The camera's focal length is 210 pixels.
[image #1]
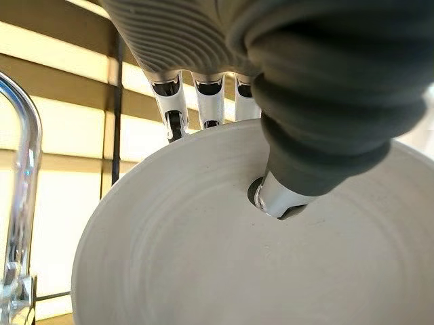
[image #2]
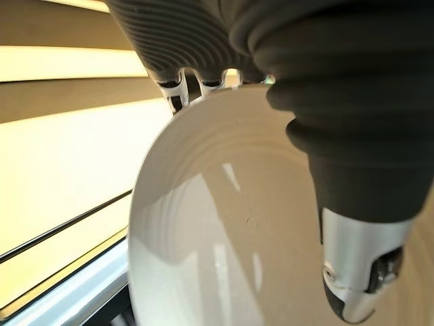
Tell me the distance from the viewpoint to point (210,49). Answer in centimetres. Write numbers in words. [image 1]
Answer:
Eight centimetres.
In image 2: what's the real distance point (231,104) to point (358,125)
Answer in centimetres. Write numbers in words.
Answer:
Eight centimetres.
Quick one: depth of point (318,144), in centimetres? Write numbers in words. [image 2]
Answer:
Six centimetres.
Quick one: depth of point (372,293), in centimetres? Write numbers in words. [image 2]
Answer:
Seven centimetres.
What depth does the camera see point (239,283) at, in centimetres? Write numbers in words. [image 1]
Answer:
Fourteen centimetres.
